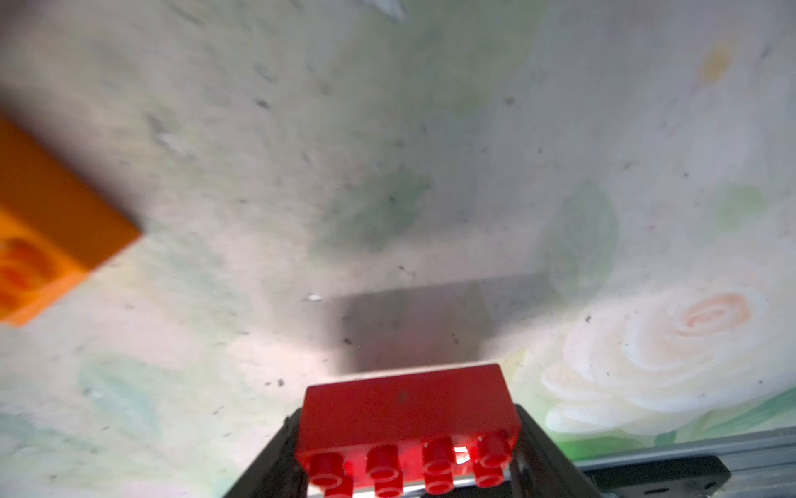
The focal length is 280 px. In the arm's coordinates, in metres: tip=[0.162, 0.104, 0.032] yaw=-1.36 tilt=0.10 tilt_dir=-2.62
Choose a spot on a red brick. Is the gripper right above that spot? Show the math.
Red brick: at (404, 401)
Spot straight below the gripper: (404, 417)
Offset right in the picture ~ 0.000 m
Offset up in the picture ~ 0.017 m
Picture right, in the arm's axes = (cos(yaw), sin(yaw)) = (cos(-1.36), sin(-1.36)) = (0.209, -0.978)
Picture up, in the arm's axes = (-sin(yaw), cos(yaw)) = (0.978, 0.209)
Move = offset right * picture right + offset up * picture up = 0.000 * (0.209, -0.978) + 0.017 * (0.978, 0.209) = (0.017, 0.004) m
Target = tip + move = (0.162, 0.104) + (0.017, 0.004) = (0.179, 0.108) m
Distance to move = sqrt(0.017**2 + 0.004**2) = 0.017 m
Lined up (within 0.02 m)? 0.017 < 0.02, so yes
